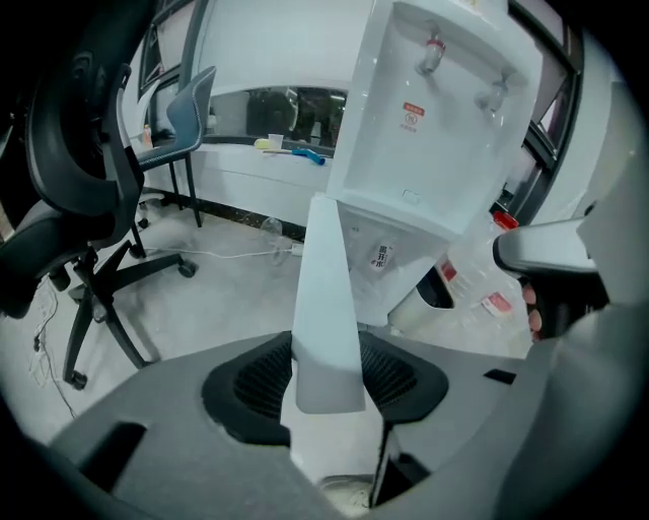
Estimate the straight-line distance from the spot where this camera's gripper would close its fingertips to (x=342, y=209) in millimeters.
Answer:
217

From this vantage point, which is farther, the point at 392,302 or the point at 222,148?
the point at 222,148

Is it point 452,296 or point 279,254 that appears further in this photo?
point 279,254

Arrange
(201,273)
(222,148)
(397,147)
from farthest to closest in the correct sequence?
(222,148) → (201,273) → (397,147)

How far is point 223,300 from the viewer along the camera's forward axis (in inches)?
18.75

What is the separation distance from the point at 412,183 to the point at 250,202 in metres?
0.721

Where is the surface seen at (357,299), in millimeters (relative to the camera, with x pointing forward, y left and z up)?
(499, -111, -143)

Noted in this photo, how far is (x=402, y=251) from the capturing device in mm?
416

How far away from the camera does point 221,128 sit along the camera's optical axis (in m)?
0.816

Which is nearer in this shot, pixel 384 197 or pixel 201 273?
pixel 384 197

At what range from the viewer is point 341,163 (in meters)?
0.215

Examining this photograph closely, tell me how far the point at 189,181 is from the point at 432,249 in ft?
3.250

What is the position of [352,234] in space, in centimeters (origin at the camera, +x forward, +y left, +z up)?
(37.1, -6.9, 5.6)

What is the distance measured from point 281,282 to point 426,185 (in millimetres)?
545

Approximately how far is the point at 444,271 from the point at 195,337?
0.903 metres

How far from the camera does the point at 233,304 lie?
47.7 cm

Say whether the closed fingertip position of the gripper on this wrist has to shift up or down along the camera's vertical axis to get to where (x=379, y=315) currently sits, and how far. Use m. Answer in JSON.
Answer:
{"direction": "down", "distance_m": 0.151}

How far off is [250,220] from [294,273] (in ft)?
1.355

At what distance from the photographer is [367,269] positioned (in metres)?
0.499

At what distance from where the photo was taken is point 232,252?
63.9 cm

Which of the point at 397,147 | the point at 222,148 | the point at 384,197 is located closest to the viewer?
the point at 397,147

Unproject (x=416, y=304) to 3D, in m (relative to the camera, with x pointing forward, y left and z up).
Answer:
(0.420, -0.283, -0.147)

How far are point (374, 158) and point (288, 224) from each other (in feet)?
1.908

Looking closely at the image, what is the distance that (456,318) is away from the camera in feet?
1.921

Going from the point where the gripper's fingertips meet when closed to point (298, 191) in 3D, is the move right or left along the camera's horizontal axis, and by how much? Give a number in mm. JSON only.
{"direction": "left", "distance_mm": 118}

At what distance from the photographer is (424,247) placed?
1.099ft

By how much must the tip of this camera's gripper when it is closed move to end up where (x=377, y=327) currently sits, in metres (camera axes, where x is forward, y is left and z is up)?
(0.394, -0.183, -0.201)
